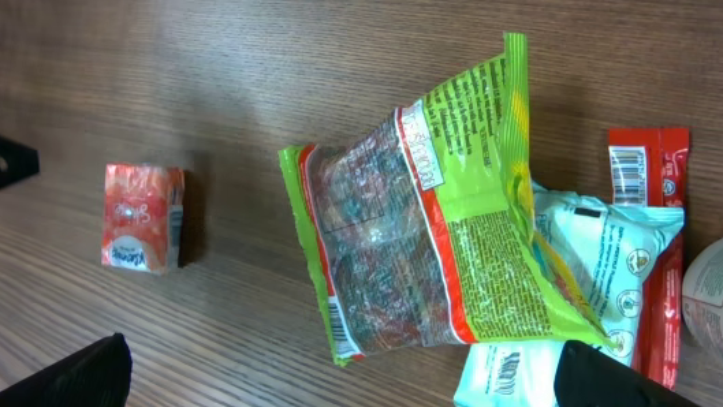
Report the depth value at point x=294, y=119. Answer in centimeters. 29.0 cm.
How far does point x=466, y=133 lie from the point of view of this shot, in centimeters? 20.9 cm.
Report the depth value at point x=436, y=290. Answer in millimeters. 223 mm.
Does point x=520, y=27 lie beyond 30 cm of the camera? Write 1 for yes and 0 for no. 0
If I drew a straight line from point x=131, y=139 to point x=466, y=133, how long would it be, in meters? 0.259 m.
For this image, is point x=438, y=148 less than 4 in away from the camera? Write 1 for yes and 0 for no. 0
